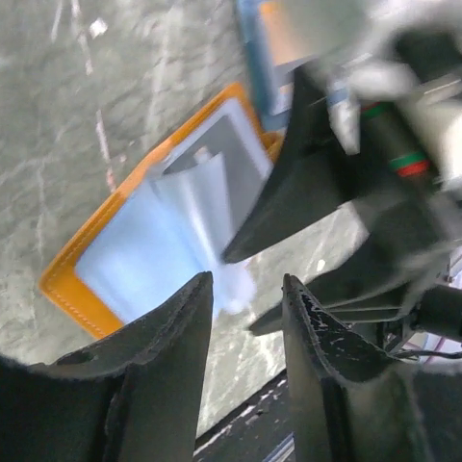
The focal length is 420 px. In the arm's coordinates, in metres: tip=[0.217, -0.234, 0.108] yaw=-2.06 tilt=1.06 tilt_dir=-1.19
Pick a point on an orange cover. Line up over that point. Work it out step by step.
Orange cover: at (64, 289)
Going straight down, the gripper lands at: (117, 248)
Offset right in the picture ≈ -0.026 m
Offset up in the picture ≈ -0.016 m
Picture right, in the arm's axes = (cos(yaw), sin(yaw)) = (cos(-2.06), sin(-2.06)) = (-0.470, -0.883)
Picture up, in the arm's axes = (-sin(yaw), cos(yaw)) = (0.883, -0.470)
Move = offset right × picture right + offset up × picture up = -0.026 × (-0.470, -0.883) + (-0.016) × (0.883, -0.470) = (-0.002, 0.030) m
New position = tip + move = (0.217, -0.234) + (-0.002, 0.030) = (0.215, -0.204) m
Distance to move = √((-0.002)² + 0.030²) = 0.030 m
Lined up before moving (within 0.02 m)? 0.030 ≥ 0.02, so no
